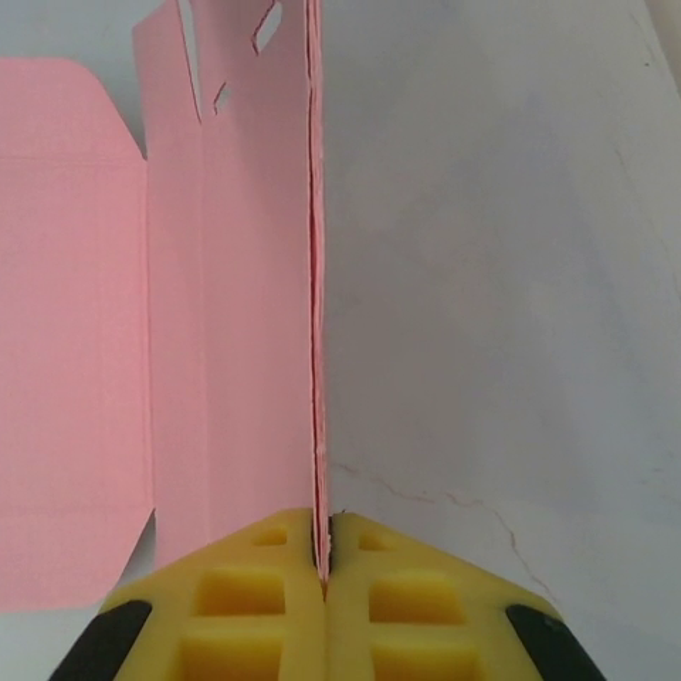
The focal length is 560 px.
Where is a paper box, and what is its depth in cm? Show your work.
Position in the image: (12, 327)
Opposite edges: (95, 78), (95, 599)
Size in the image = 599 - 78 = 521 px
Physical size ~ 21.5 cm
Depth = focal length * physical size / size in the image = 560 * 21.5 / 521 = 23.1 cm
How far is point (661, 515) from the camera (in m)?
0.317
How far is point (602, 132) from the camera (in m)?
0.353
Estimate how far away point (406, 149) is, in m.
0.312
